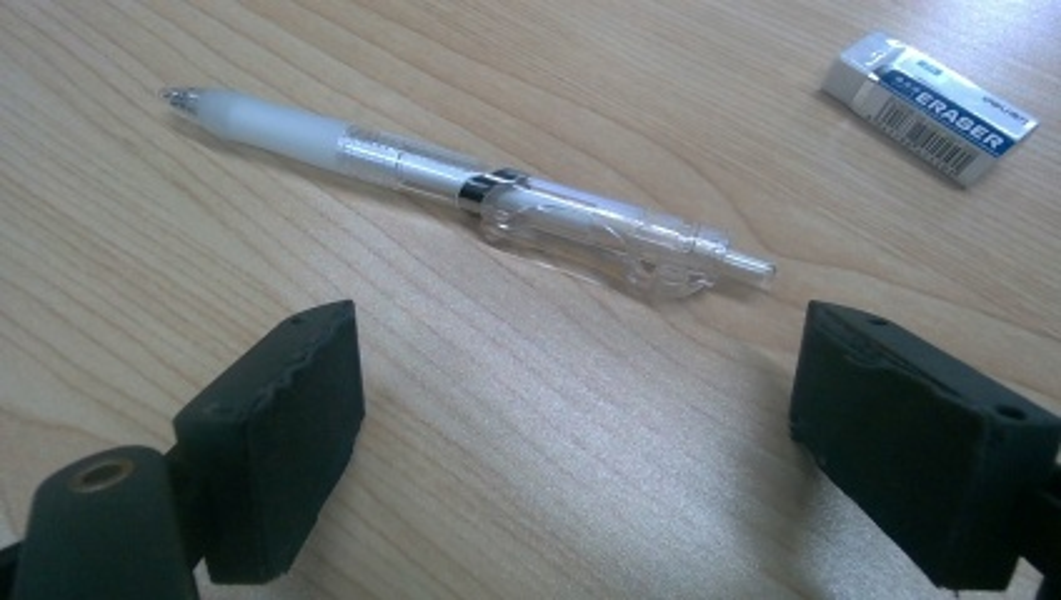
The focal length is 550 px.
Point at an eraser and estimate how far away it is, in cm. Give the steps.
Pixel: (934, 111)
Opposite edges: (839, 57), (1003, 154)
Apparent span = sqrt((1003 - 839)**2 + (154 - 57)**2) = 191 px
True span ~ 4.2 cm
Distance = focal length * true span / apparent span = 550 * 4.2 / 191 = 12.1 cm
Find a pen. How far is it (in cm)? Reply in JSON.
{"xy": [464, 188], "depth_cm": 11.7}
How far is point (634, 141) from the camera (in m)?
0.135
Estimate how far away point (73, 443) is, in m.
0.100
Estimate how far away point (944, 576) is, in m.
0.062
